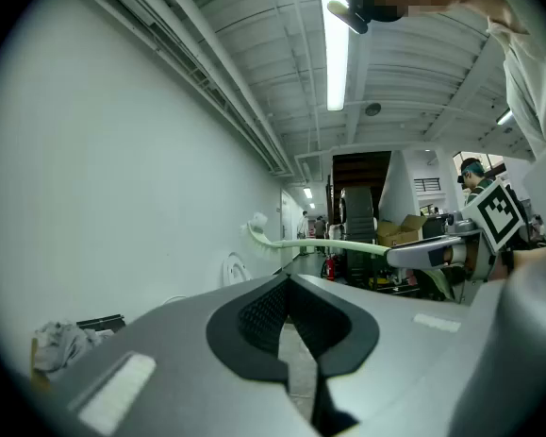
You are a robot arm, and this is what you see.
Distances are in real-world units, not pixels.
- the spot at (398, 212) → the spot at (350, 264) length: 1.6 meters.
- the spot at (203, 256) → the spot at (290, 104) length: 2.1 meters.
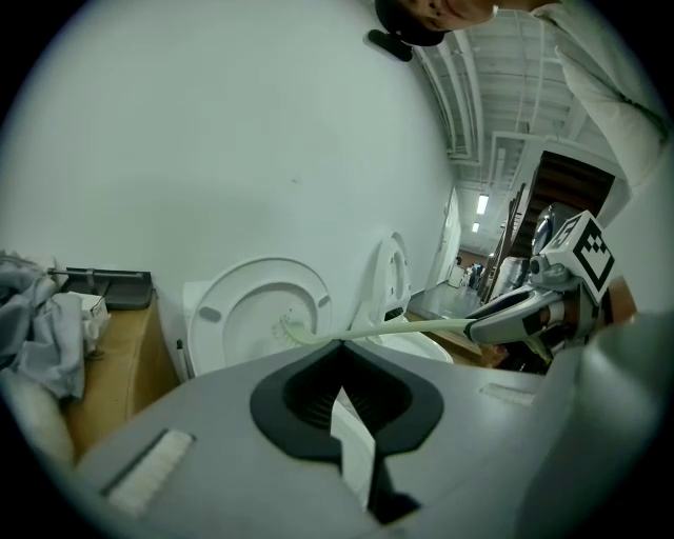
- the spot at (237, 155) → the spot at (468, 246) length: 5.6 meters.
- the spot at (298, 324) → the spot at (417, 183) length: 1.4 meters.
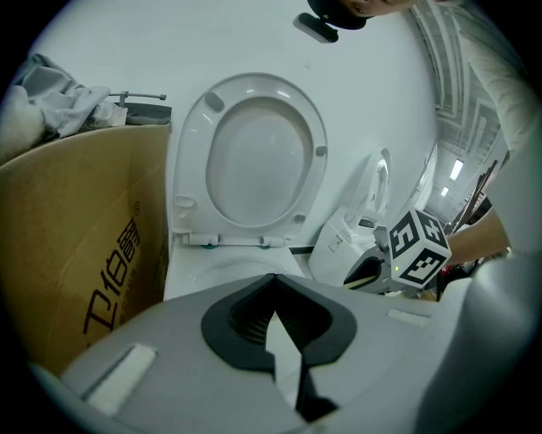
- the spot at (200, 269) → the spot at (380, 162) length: 1.0 meters.
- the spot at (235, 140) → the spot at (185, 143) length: 0.1 meters.
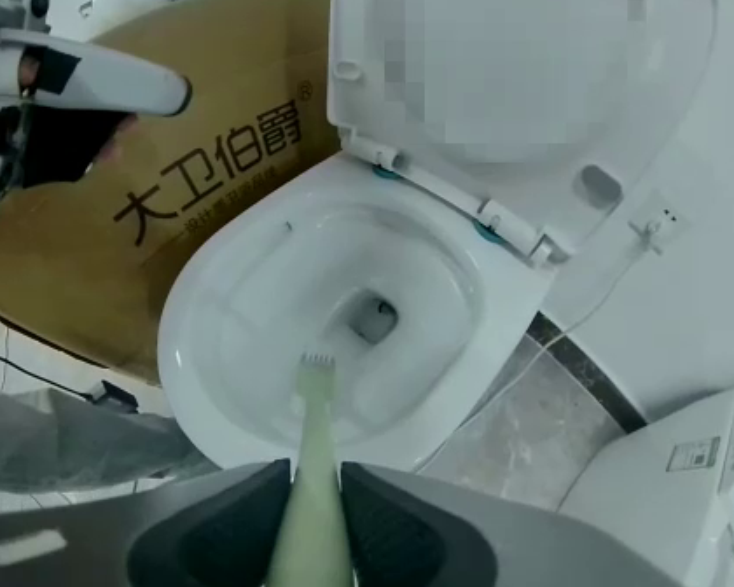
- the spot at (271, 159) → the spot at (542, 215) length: 0.4 meters.
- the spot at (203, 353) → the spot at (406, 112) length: 0.4 meters.
